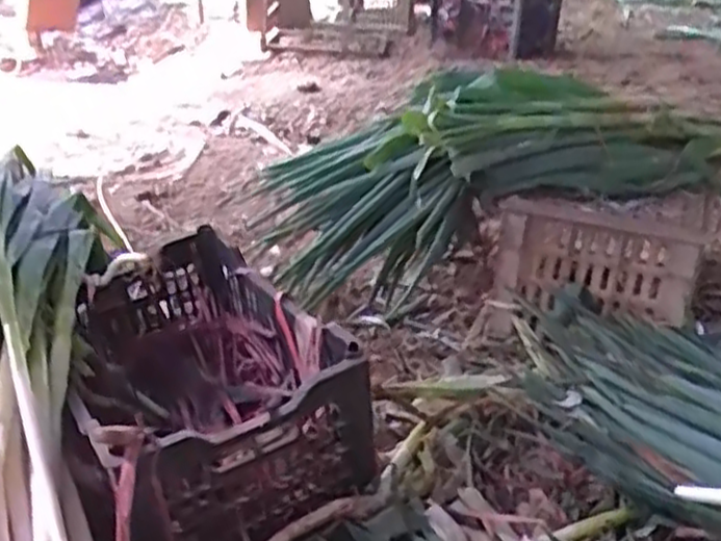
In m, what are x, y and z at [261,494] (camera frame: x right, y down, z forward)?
(-0.122, 0.276, 0.968)

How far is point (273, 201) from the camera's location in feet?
5.29

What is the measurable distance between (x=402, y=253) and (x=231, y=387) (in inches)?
17.86

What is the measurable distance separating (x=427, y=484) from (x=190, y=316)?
0.51 meters

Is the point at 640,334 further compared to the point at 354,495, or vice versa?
the point at 640,334

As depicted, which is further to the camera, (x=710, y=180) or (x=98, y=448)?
(x=710, y=180)

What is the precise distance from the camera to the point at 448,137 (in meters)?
1.36

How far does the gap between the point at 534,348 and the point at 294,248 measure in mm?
571

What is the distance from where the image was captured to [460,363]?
53.16 inches

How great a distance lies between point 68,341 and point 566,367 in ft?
2.36

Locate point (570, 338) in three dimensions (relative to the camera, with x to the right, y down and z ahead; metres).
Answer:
(0.348, 0.113, 1.325)

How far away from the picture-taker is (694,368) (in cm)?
123.5

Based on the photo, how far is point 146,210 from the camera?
1.94 metres

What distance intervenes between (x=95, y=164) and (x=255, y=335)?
1.43 meters

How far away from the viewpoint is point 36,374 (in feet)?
3.14

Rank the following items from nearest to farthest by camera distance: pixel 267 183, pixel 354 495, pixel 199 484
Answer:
pixel 199 484 < pixel 354 495 < pixel 267 183

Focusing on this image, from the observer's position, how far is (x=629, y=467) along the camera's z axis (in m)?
1.09

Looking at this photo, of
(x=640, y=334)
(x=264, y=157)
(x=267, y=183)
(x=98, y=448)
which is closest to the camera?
(x=98, y=448)

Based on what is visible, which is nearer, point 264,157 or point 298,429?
point 298,429

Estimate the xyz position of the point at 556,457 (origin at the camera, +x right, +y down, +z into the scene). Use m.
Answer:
(0.268, 0.256, 1.093)

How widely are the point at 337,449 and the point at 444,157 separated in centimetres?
58.2

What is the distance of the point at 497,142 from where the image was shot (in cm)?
138.9

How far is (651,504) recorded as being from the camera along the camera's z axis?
1073 millimetres
